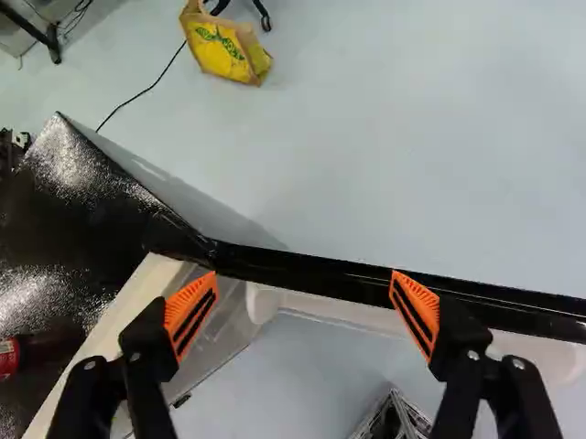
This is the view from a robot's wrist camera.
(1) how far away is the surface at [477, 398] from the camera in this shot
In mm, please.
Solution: approximately 87 millimetres
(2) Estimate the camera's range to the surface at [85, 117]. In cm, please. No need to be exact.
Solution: approximately 153 centimetres
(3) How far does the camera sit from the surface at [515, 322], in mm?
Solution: approximately 194 millimetres
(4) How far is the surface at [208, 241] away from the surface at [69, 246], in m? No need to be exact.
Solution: approximately 0.23 metres
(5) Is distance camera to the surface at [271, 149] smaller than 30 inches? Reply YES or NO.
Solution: NO
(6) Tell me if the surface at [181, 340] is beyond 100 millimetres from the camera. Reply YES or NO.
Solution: YES
